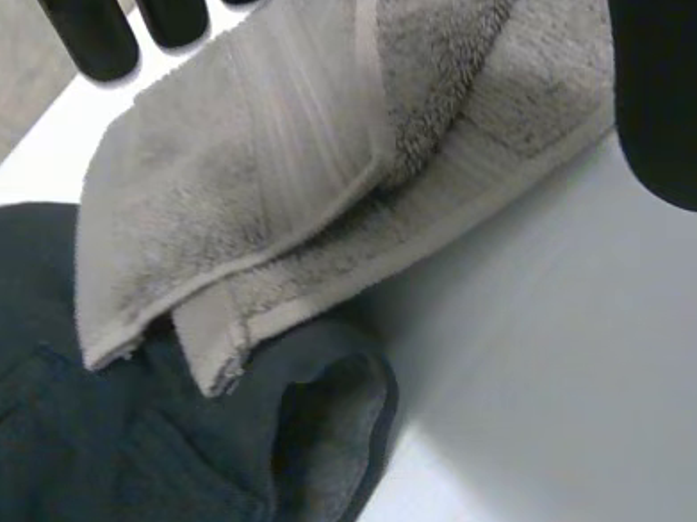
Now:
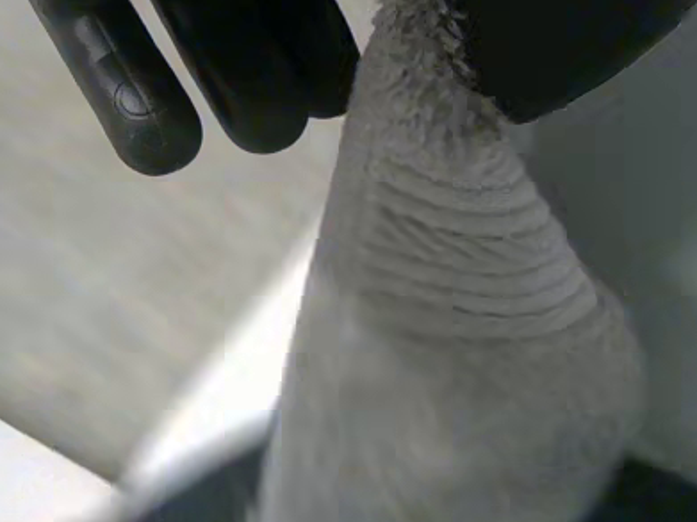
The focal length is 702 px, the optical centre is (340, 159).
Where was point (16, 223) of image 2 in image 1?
out of view
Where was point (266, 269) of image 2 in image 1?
[3, 129]
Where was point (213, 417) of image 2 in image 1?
out of view
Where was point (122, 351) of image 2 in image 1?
out of view
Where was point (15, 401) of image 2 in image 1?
out of view
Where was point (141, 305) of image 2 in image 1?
out of view
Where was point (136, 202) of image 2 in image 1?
out of view
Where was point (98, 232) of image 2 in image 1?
out of view
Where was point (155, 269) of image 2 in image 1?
out of view
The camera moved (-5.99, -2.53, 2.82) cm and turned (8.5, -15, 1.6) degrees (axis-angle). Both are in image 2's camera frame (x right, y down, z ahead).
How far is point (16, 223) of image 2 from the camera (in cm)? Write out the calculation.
In image 1: out of view, so can't triangulate
Depth by eye ≈ 58.3 cm
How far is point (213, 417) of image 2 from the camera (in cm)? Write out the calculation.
In image 1: out of view, so can't triangulate
Depth by eye ≈ 55.0 cm
